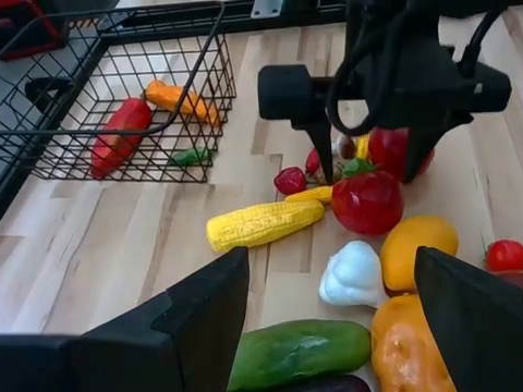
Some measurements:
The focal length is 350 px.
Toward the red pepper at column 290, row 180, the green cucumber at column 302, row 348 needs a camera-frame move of 0.01 meters to the left, 0.14 meters up and 0.11 meters forward.
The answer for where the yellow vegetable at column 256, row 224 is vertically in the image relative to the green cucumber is up.
